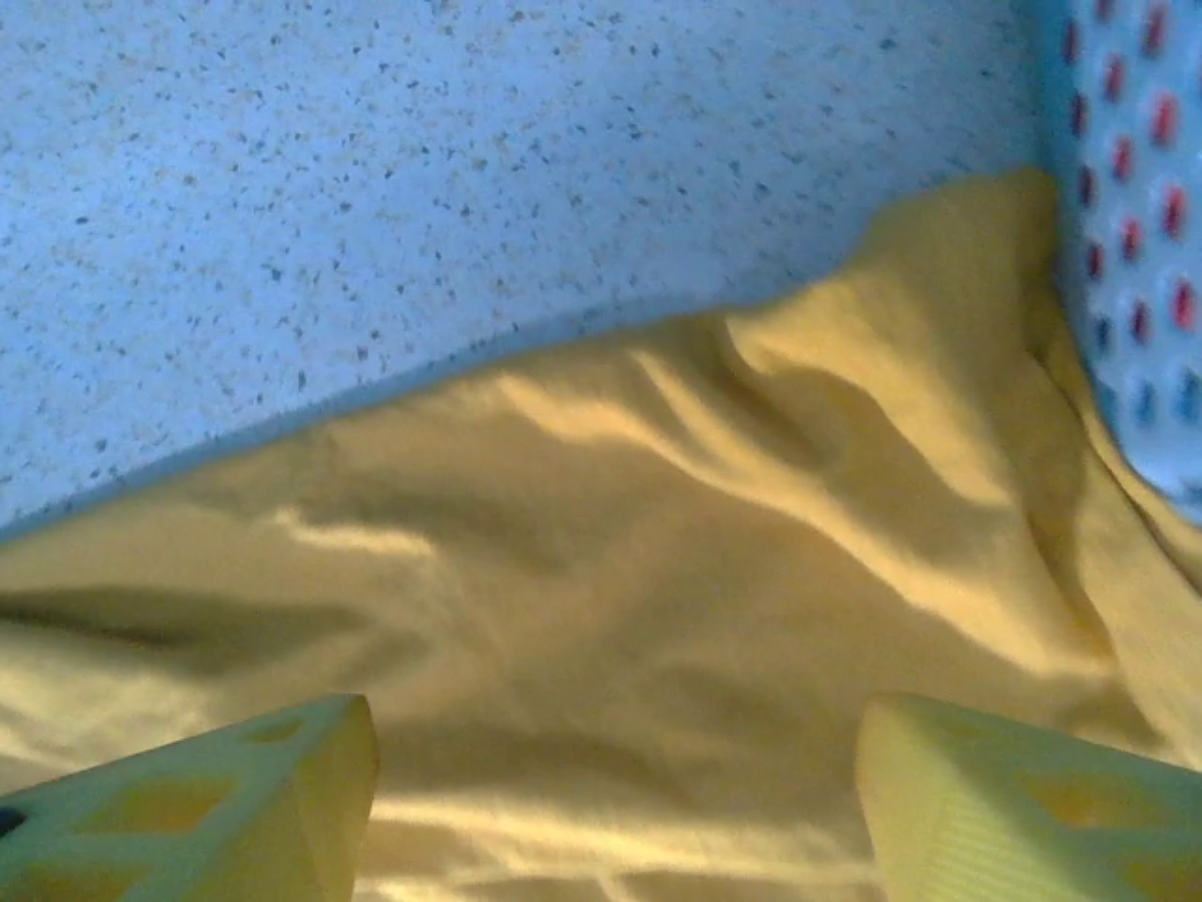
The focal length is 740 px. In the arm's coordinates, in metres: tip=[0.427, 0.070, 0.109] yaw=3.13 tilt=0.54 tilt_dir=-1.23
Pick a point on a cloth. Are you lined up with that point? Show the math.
Cloth: at (620, 574)
Spot straight below the gripper: (688, 614)
Gap right in the picture ≈ -0.017 m
Gap up in the picture ≈ 0.010 m
Picture right, in the arm's axes = (cos(yaw), sin(yaw)) = (cos(3.13), sin(3.13)) = (-1.000, 0.012)
Picture up, in the arm's axes = (-sin(yaw), cos(yaw)) = (-0.012, -1.000)
Move = gap right × picture right + gap up × picture up = -0.017 × (-1.000, 0.012) + 0.010 × (-0.012, -1.000) = (0.017, -0.010) m
Target = tip + move = (0.427, 0.070) + (0.017, -0.010) = (0.444, 0.060) m
Length of the move = √(0.017² + (-0.010)²) = 0.01972 m
Lined up (within 0.02 m)? 0.01972 < 0.02, so yes
